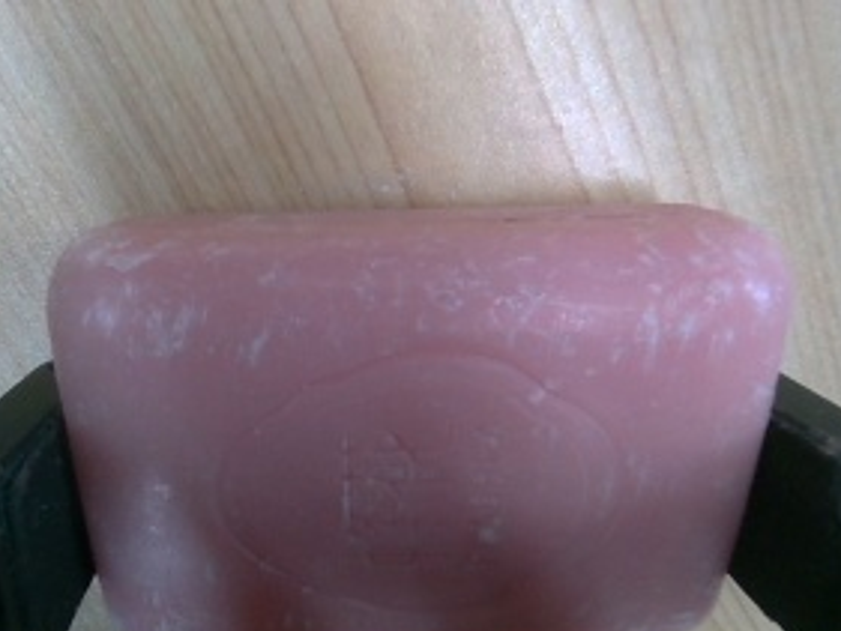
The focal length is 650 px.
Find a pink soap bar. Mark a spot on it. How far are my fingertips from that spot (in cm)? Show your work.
Where the fingertips would meet: at (412, 396), depth ~ 11.2 cm
Pink soap bar: at (417, 411), depth ~ 6.3 cm
Ahead = object depth - fingertip depth = 6.3 - 11.2 = -4.9 cm
Right of the fingertips ~ -0.3 cm
Down from the fingertips ~ -0.1 cm
Distance = sqrt(ahead**2 + right**2 + down**2) = sqrt((-4.9)**2 + (-0.3)**2 + (-0.1)**2) = 4.9 cm
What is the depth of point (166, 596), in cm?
7.2
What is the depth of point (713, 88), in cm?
8.3
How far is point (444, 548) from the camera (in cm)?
6.9
